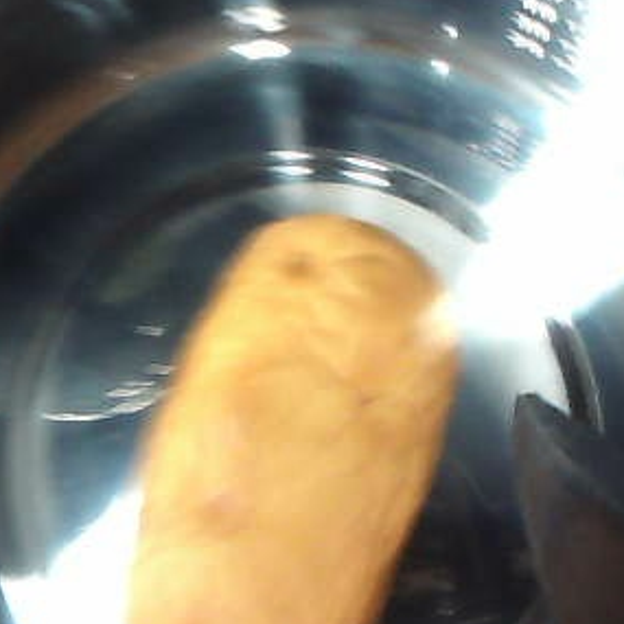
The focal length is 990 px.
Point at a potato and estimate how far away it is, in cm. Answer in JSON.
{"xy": [292, 447], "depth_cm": 17.0}
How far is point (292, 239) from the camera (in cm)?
19.0
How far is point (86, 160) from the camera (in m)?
0.249
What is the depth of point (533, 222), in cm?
22.2
